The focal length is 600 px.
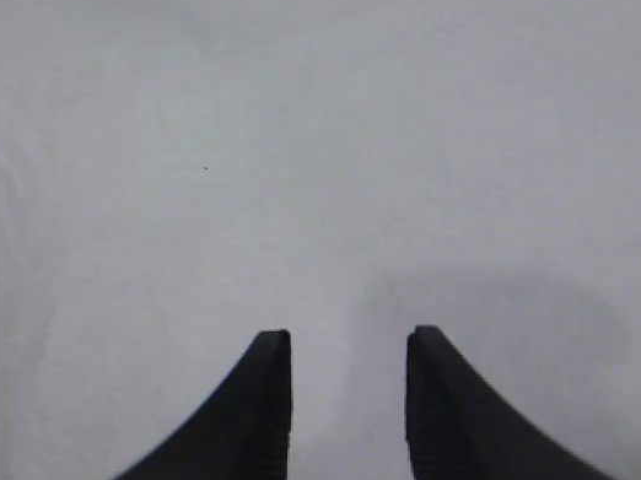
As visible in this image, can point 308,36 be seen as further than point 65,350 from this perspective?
Yes

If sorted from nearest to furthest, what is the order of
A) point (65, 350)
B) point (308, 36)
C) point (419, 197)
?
point (65, 350)
point (419, 197)
point (308, 36)

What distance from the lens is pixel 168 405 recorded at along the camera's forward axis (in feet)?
0.66

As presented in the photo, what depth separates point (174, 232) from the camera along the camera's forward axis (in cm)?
23.9

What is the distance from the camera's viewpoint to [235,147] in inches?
10.39

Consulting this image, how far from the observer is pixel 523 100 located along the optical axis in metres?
0.27

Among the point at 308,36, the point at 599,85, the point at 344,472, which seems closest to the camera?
the point at 344,472

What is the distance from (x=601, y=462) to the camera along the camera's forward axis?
0.18 meters

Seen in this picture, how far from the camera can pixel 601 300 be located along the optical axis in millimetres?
208

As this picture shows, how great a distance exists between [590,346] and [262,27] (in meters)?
0.22

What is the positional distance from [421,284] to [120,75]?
0.18m

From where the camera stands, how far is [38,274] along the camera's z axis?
0.763 ft

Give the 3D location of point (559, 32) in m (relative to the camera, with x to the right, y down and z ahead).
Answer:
(0.120, -0.104, 0.295)

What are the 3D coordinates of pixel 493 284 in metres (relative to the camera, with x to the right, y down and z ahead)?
(0.062, 0.016, 0.215)

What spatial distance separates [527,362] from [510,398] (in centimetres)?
1.4

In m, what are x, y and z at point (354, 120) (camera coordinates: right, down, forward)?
(0.015, -0.054, 0.269)

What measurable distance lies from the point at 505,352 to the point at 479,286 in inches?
1.02

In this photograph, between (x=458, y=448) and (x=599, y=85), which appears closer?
(x=458, y=448)

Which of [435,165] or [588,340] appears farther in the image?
[435,165]

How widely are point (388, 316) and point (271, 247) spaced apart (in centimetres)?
5.3

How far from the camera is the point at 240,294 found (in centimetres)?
22.1

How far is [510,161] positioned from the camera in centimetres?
24.8

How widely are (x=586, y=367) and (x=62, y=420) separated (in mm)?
168
